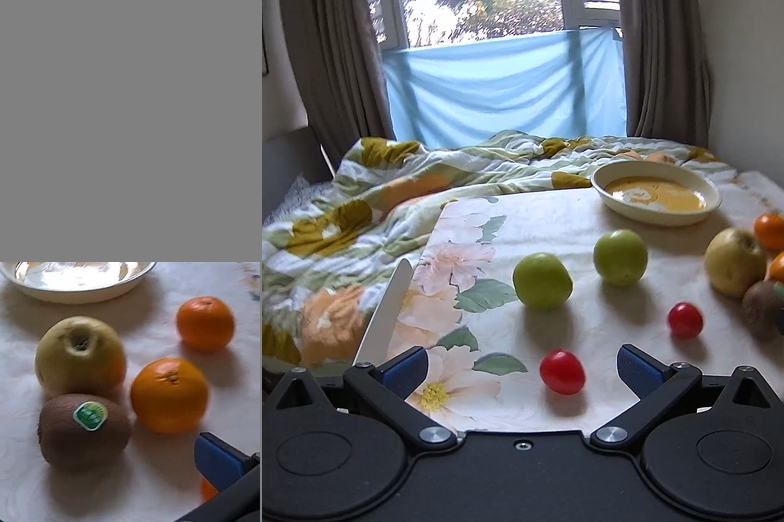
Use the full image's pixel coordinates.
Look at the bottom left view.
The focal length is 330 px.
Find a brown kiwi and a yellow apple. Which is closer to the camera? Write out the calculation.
Brown kiwi: pixel (84, 435), depth ≈ 19.5 cm
Yellow apple: pixel (80, 355), depth ≈ 22.4 cm
Comparison: 19.5 < 22.4
Closer: brown kiwi
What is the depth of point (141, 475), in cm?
21.1
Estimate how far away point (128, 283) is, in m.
0.323
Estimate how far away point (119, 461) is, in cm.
22.0
